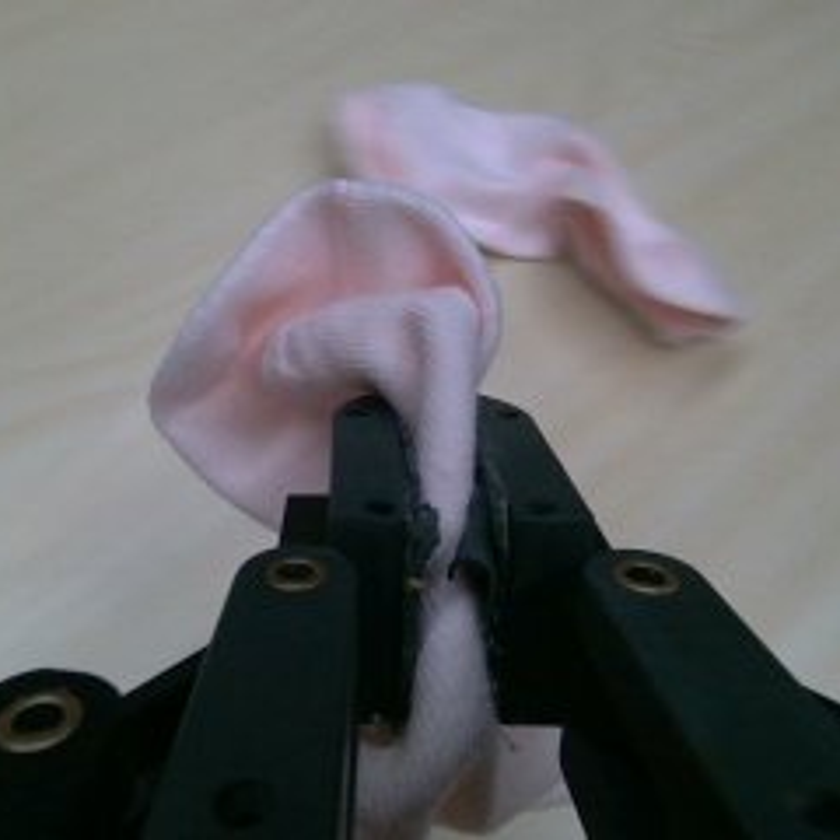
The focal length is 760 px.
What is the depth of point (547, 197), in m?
0.252
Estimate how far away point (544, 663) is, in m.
0.078
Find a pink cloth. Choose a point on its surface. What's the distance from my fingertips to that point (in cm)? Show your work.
Where the fingertips would meet: at (425, 470), depth ~ 11.4 cm
Pink cloth: at (533, 187), depth ~ 26.1 cm
Forward = object depth - fingertip depth = 26.1 - 11.4 = 14.7 cm
Right of the fingertips ~ 5.0 cm
Down from the fingertips ~ -8.8 cm
Total distance = sqrt(forward**2 + right**2 + down**2) = sqrt(14.7**2 + 5.0**2 + (-8.8)**2) = 17.8 cm
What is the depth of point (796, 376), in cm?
24.2
